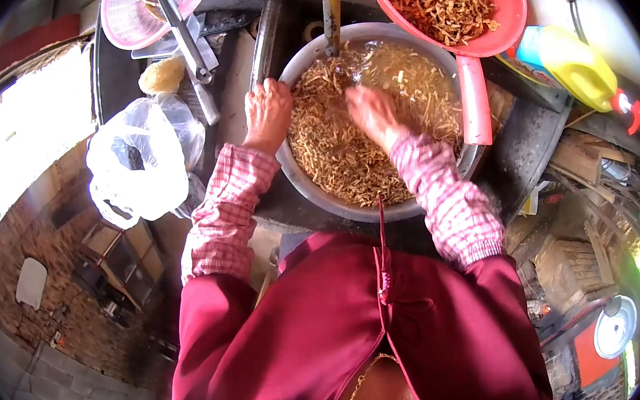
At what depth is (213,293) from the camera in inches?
9.98

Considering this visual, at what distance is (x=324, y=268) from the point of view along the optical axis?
0.264 m

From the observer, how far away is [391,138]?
0.363 m

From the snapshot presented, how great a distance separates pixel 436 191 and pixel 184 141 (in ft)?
1.557

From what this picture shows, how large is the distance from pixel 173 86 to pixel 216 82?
99mm

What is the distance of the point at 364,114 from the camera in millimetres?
375

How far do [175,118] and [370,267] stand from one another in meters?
0.467

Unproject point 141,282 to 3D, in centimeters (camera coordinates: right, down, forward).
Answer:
(-140.6, 62.7, 138.9)

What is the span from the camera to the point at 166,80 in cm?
36.9

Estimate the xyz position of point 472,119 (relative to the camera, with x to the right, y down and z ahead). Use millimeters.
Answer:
(172, -94, 218)

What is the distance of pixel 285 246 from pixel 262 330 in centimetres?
33.2

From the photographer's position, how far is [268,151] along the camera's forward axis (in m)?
0.354

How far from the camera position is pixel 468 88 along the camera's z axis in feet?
0.694

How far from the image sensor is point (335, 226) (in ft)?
1.784

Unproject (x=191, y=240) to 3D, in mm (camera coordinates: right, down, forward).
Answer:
(-190, 58, 312)

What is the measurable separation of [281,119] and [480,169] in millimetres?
510

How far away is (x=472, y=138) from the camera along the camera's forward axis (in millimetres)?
223
